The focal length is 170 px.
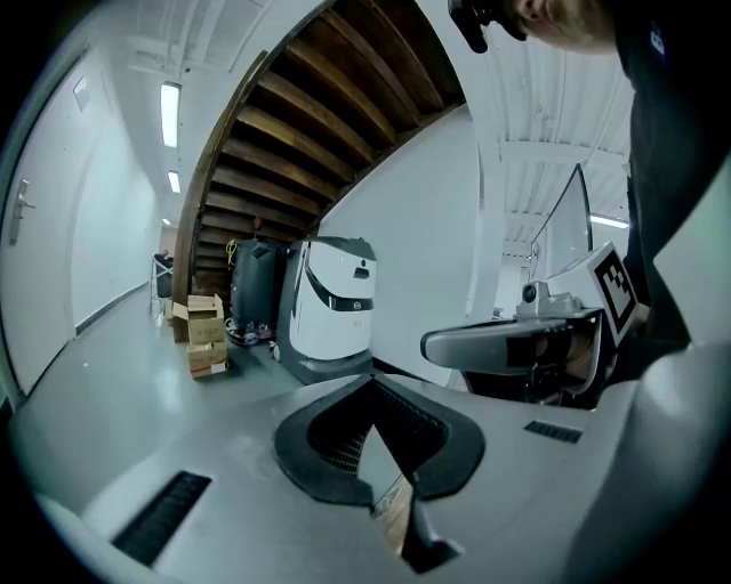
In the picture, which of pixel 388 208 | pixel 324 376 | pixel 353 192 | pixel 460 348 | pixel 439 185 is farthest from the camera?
pixel 353 192

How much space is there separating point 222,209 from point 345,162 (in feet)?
4.214

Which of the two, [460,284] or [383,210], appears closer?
[460,284]

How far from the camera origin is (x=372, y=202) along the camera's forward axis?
156.5cm

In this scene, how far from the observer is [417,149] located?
1290mm

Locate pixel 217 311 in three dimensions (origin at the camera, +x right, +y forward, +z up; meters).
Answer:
(-1.215, 1.131, -0.184)

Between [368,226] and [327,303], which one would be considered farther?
[368,226]

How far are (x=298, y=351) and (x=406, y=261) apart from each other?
1.049 metres

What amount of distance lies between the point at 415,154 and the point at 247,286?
6.535ft

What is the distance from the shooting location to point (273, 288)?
1632 mm

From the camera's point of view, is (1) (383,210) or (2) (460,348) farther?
(1) (383,210)

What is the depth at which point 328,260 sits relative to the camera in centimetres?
107.2

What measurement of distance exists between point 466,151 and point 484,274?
1.137 m

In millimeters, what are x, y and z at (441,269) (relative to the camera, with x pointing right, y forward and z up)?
(533, 1185, 142)

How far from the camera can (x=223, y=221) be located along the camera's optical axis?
1394 mm

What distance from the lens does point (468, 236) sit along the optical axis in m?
1.071

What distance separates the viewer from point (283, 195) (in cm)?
147.7

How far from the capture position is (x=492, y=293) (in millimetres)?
1487

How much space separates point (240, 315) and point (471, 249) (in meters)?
2.040

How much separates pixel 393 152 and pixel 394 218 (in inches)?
27.23

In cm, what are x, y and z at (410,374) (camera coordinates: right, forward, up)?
(34.9, 129.3, -69.6)

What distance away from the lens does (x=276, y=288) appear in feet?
5.481

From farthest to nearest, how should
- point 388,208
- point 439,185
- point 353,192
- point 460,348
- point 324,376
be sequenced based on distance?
point 353,192, point 388,208, point 439,185, point 324,376, point 460,348
